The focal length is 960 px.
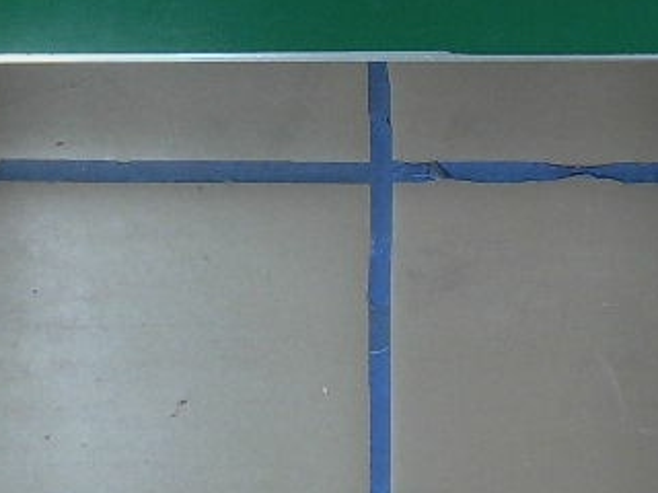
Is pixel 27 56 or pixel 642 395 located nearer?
pixel 27 56

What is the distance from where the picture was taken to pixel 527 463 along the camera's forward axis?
17.81 inches

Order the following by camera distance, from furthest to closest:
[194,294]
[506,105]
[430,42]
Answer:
1. [194,294]
2. [506,105]
3. [430,42]

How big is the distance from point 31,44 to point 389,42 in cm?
13.5

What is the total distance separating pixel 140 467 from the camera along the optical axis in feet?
1.551

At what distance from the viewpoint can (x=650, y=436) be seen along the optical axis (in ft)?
1.457

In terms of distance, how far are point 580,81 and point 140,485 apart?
28.3 centimetres

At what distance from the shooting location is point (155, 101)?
44.8cm

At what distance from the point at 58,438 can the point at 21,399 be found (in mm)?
25

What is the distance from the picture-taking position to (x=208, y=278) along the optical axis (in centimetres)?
45.7

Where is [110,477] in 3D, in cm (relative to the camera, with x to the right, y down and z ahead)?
(-10.4, 11.1, 47.5)

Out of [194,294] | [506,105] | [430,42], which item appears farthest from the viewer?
[194,294]

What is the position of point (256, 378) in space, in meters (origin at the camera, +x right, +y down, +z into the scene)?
(-0.034, 0.063, 0.461)

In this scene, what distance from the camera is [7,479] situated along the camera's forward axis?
1.576ft

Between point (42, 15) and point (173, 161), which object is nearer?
point (42, 15)

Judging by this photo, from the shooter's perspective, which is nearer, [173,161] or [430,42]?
[430,42]

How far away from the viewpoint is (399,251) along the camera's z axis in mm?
445

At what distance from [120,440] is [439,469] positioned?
0.502 ft

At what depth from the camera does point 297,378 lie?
1.505ft

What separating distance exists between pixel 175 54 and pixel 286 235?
0.362 ft

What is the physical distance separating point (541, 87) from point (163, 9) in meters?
0.169

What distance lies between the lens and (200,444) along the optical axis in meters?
0.468

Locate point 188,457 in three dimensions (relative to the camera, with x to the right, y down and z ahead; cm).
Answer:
(-6.7, 10.1, 47.0)
